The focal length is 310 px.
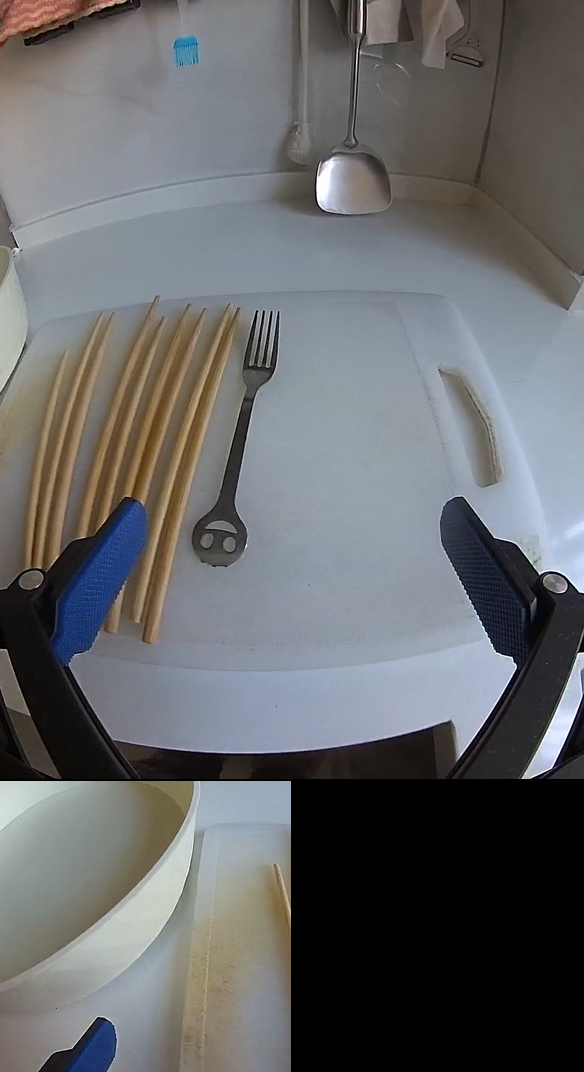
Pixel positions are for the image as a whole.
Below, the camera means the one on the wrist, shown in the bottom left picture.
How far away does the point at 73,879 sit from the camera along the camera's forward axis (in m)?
0.252

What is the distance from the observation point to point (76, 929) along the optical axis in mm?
223

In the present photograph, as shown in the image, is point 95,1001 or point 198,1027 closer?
point 198,1027

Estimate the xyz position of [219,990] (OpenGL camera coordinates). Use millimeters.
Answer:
(45, -40, -184)

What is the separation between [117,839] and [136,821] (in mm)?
26

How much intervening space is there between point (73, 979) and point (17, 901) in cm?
13.0

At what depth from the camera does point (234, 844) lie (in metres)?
0.244

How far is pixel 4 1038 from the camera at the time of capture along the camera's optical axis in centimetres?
22.2

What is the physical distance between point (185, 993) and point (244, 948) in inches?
1.95

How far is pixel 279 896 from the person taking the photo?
206mm

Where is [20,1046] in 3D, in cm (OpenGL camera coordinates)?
(-10.4, -8.9, -21.4)

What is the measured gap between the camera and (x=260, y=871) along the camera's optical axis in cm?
22.2

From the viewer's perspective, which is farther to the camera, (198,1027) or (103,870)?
(103,870)

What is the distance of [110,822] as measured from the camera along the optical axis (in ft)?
0.920

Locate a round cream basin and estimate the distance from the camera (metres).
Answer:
(55, 896), 0.248 metres

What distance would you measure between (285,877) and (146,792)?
0.548 feet

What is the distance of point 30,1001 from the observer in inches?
6.70

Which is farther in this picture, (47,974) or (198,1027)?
(198,1027)
